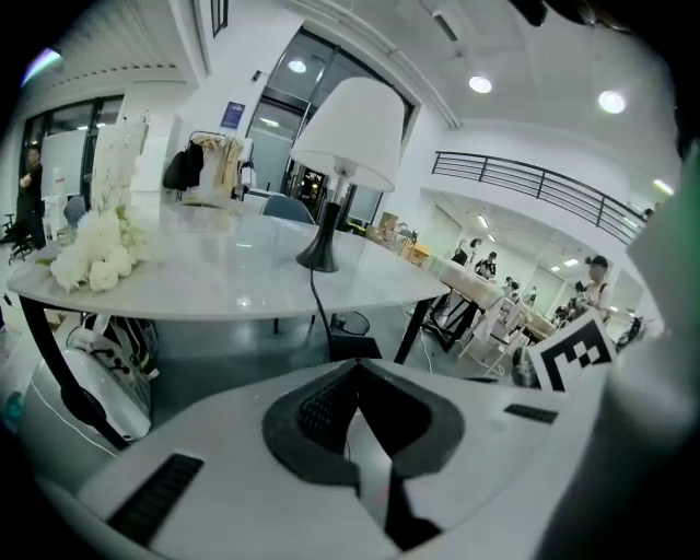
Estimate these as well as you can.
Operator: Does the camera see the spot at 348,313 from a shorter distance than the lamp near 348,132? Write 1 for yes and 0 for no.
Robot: 0
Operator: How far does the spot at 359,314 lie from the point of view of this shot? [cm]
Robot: 107.3
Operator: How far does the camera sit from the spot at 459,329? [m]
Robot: 1.336
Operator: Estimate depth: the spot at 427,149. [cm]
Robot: 368.4
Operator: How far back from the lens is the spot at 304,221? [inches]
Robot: 47.3
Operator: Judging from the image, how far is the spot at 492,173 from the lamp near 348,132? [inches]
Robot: 195.3
